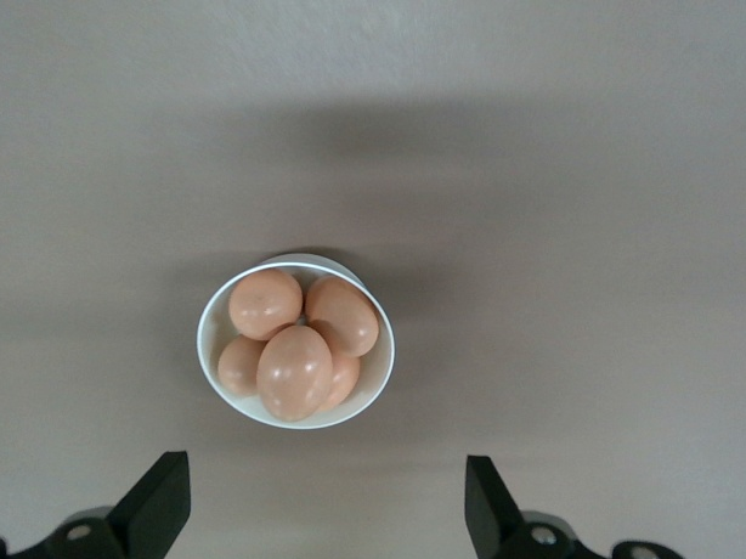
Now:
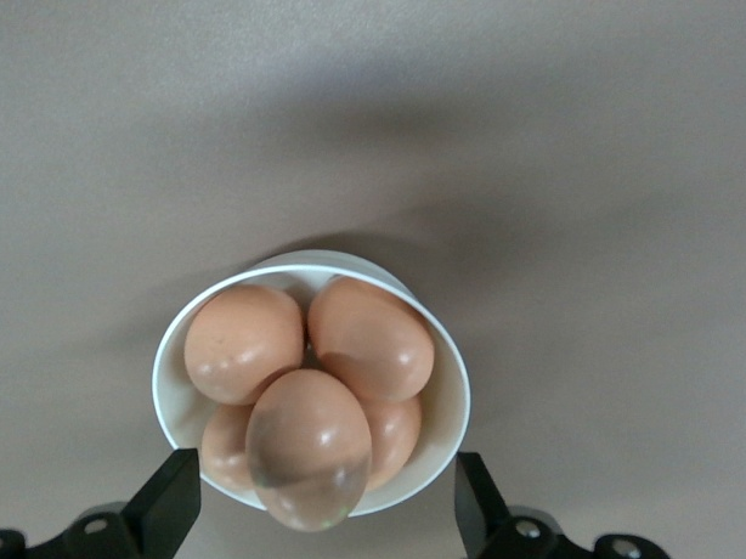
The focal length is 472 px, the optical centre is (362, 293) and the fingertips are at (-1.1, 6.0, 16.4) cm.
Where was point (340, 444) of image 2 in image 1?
[316, 374]
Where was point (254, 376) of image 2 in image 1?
[271, 324]
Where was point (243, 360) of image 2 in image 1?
[267, 313]
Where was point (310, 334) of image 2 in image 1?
[306, 306]
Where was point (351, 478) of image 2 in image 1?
[314, 398]
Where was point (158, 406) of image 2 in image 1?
[200, 331]
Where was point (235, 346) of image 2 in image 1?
[265, 304]
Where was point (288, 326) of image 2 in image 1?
[296, 298]
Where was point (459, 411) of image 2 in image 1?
[384, 372]
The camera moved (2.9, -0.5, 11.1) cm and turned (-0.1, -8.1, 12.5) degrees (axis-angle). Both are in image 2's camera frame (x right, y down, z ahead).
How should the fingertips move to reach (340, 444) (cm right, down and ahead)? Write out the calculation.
In image 1: (316, 374)
Lens distortion: small
Corrected for the turn = (316, 374) rotated by (0.1, 8.1, -12.5) degrees = (401, 374)
Parallax in y = 374 − 444 = -70 px
Pixels from centre = 374 − 293 = 81 px
Depth = (focal length × move down − pixels from centre × move ahead) ÷ parallax = (472 × (-0.5) − 81 × 11.1) ÷ (-70) = (-236 − 899.1) ÷ (-70) = -1135.1 ÷ (-70) = 16.2 cm
Right of the camera = (x − centre x) × depth ÷ focal length = (340 − 362) × 16.2 ÷ 472 = -0.8 cm
Down from the camera = (y − centre y) × depth ÷ focal length = (444 − 293) × 16.2 ÷ 472 = 5.2 cm
Offset = (right, down, depth) − fingertips = (-0.8, 5.2, 16.2) − (-1.1, 6.0, 16.4) = (0.3, -0.8, -0.2) cm
Between the fingers? yes
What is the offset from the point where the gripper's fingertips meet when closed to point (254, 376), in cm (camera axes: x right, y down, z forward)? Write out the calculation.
In image 1: (271, 324)
Lens distortion: small
Corrected for the turn = (271, 324) rotated by (0.1, 8.1, -12.5) degrees = (347, 334)
Parallax in x = 347 − 254 = 93 px
Pixels from centre = 347 − 362 = -15 px
Depth = (focal length × move right − pixels from centre × move ahead) ÷ parallax = (472 × 2.9 − (-15) × 11.1) ÷ 93 = (1368.8 − (-166.5)) ÷ 93 = 1535.3 ÷ 93 = 16.5 cm
Right of the camera = (x − centre x) × depth ÷ focal length = (254 − 362) × 16.5 ÷ 472 = -3.8 cm
Down from the camera = (y − centre y) × depth ÷ focal length = (376 − 293) × 16.5 ÷ 472 = 2.9 cm
Offset = (right, down, depth) − fingertips = (-3.8, 2.9, 16.5) − (-1.1, 6.0, 16.4) = (-2.7, -3.1, 0.1) cm
Between the fingers? no
